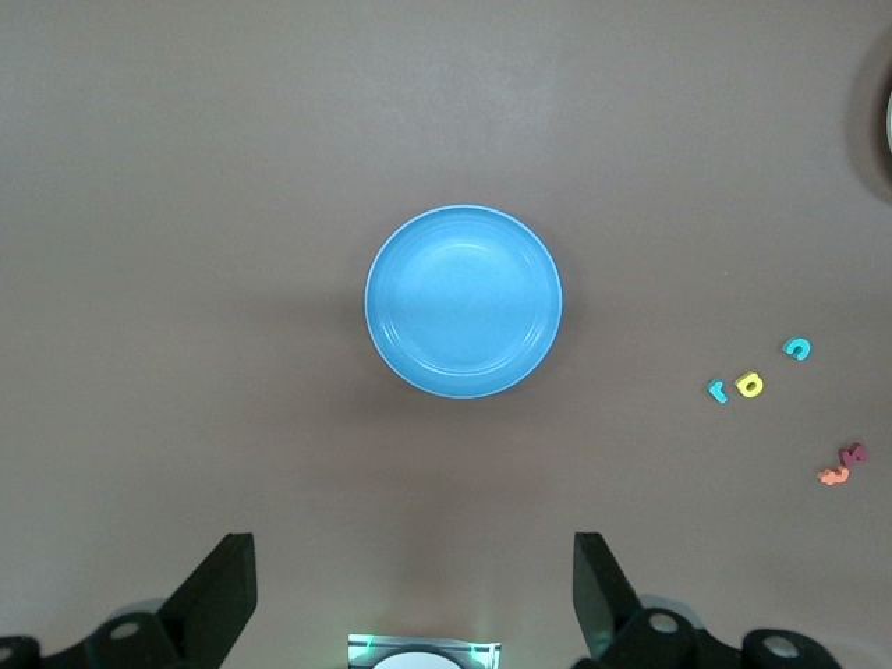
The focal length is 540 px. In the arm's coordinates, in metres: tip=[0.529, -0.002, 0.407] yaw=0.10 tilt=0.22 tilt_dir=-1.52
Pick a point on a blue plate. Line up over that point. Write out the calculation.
Blue plate: pixel (463, 286)
Spot straight below the gripper: (443, 281)
Error right in the image ~ 0.020 m
Error up in the image ~ -0.005 m
Image right, in the arm's axes = (cos(yaw), sin(yaw)) = (cos(0.10), sin(0.10)) = (0.995, 0.100)
Image up, in the arm's axes = (-sin(yaw), cos(yaw)) = (-0.100, 0.995)
Move = error right * image right + error up * image up = 0.020 * (0.995, 0.100) + (-0.005) * (-0.100, 0.995) = (0.020, -0.003) m
New position = tip + move = (0.529, -0.002) + (0.020, -0.003) = (0.549, -0.005) m
Length of the move = sqrt(0.020**2 + (-0.003)**2) = 0.02022 m
Already lined up (within 0.02 m)? 0.02022 >= 0.02, so no
